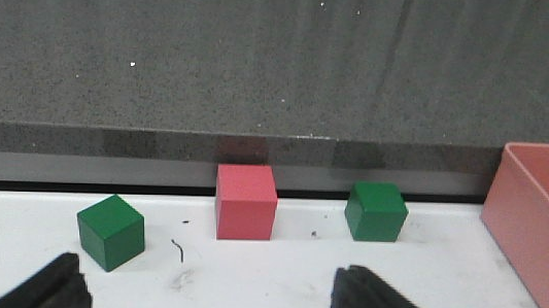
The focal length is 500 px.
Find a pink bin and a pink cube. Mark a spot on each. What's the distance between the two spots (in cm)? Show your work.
Pink bin: pixel (515, 211), depth ~ 53.8 cm
Pink cube: pixel (245, 199), depth ~ 51.3 cm
Gap in the image plane ~ 28.6 cm
Depth gap = 53.8 - 51.3 = 2.5 cm
Straight-line distance = sqrt(gap in the image plane**2 + depth gap**2) = sqrt(28.6**2 + 2.5**2) = 28.7 cm
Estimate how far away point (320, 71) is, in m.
0.675
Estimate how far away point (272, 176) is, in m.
0.545
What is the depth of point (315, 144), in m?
0.557
